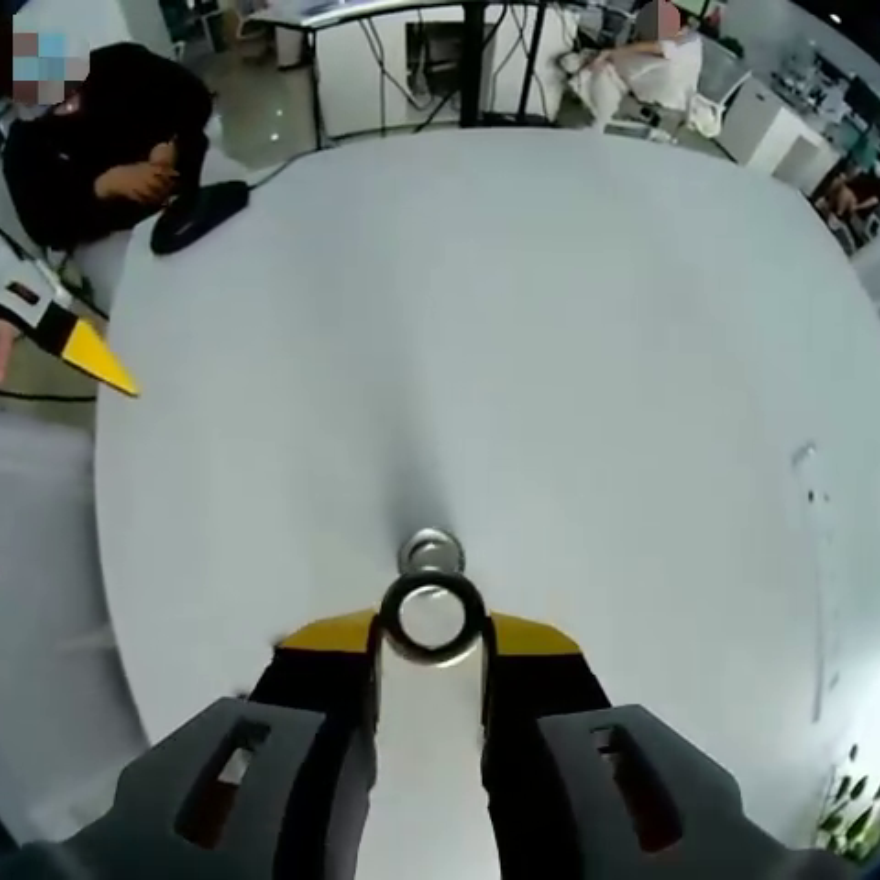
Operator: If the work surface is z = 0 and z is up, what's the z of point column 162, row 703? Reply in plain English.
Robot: It's 0.0 centimetres up.
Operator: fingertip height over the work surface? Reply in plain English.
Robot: I'd estimate 8.6 centimetres.
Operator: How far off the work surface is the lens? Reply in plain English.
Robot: It's 22.3 centimetres up.
